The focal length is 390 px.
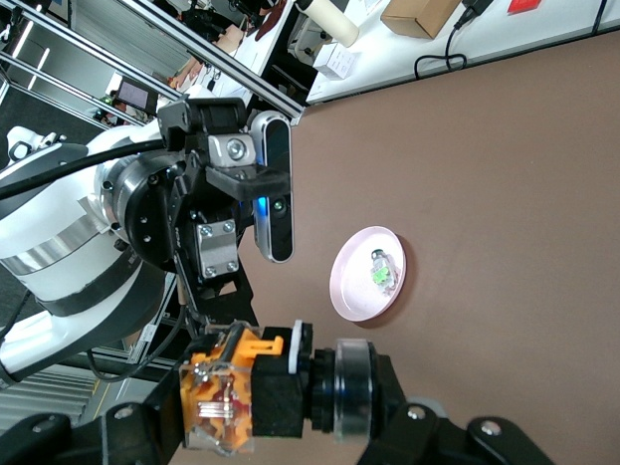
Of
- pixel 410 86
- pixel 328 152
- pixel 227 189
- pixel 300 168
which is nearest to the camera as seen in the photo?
pixel 227 189

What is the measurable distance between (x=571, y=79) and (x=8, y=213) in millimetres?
693

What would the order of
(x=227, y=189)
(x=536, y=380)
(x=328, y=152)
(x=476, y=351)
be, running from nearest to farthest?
(x=227, y=189)
(x=536, y=380)
(x=476, y=351)
(x=328, y=152)

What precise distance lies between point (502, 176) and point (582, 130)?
0.382ft

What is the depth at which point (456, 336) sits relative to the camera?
55.1 centimetres

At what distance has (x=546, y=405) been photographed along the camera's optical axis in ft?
1.420

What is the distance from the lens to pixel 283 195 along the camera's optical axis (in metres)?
0.205

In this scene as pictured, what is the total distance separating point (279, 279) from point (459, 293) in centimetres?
51.1

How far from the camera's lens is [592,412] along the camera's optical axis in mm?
399

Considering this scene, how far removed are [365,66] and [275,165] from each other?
3.151 feet

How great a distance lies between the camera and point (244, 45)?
237.2 centimetres

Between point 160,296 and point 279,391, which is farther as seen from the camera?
point 160,296

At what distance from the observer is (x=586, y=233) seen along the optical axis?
46.6 cm

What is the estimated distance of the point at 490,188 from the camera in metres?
0.597

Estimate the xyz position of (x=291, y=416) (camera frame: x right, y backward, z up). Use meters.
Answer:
(-0.006, -0.128, -0.061)

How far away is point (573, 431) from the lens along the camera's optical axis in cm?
40.6

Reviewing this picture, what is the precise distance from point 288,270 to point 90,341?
0.652 meters

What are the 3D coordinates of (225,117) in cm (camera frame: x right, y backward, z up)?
(-4.4, -20.0, 5.9)

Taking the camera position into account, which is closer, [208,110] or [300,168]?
[208,110]

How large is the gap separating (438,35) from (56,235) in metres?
0.853

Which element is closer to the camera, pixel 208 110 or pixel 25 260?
pixel 208 110

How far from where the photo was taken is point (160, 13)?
39.74 inches

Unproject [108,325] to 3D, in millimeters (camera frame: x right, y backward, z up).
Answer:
(-171, -326, -79)
